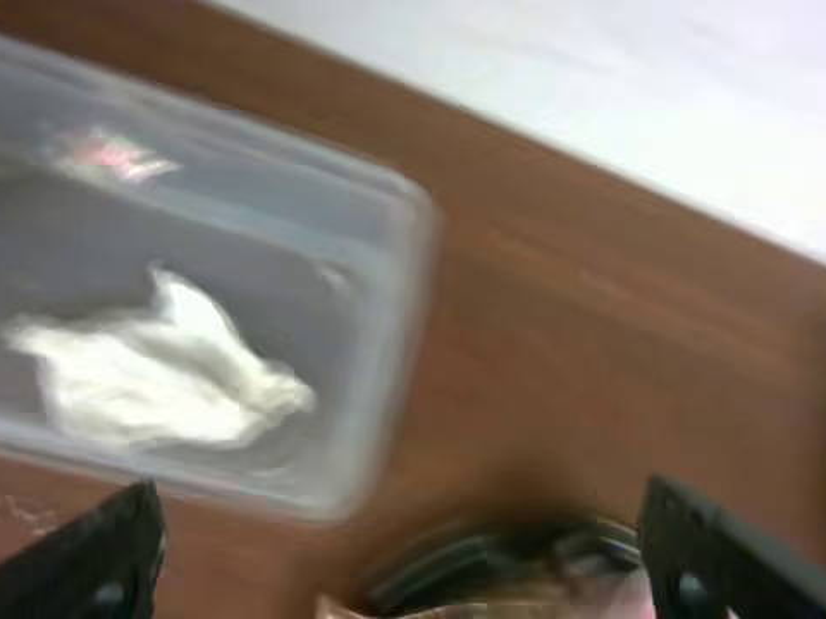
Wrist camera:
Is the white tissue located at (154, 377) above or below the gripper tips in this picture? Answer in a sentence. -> In the picture, the white tissue located at (154, 377) is above the gripper tips.
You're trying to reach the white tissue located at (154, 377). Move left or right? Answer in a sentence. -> It's left for the white tissue located at (154, 377).
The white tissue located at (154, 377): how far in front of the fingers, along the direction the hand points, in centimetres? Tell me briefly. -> 18.4 cm along the approach axis.
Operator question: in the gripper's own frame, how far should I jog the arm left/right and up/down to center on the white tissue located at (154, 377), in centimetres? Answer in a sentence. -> The gripper should go 13.7 cm left and 9.3 cm down.
